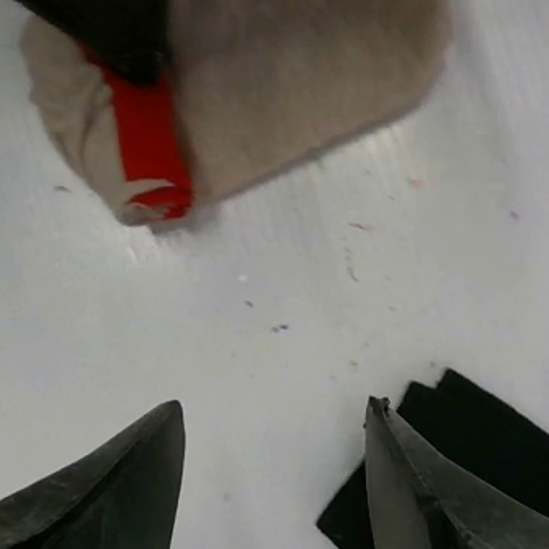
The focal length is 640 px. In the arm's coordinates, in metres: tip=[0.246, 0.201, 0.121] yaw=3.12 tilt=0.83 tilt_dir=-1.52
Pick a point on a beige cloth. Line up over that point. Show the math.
Beige cloth: at (305, 49)
Where the gripper would land: (307, 369)
Error right in the picture ≈ -0.001 m
Error up in the picture ≈ 0.128 m
Picture right, in the arm's axes = (cos(yaw), sin(yaw)) = (cos(3.12), sin(3.12)) = (-1.000, 0.022)
Picture up, in the arm's axes = (-sin(yaw), cos(yaw)) = (-0.022, -1.000)
Move = error right × picture right + error up × picture up = -0.001 × (-1.000, 0.022) + 0.128 × (-0.022, -1.000) = (-0.002, -0.128) m
New position = tip + move = (0.246, 0.201) + (-0.002, -0.128) = (0.244, 0.073) m
Length of the move = √((-0.002)² + (-0.128)²) = 0.128 m
Lined up to begin with (within 0.02 m)? 0.128 ≥ 0.02, so no
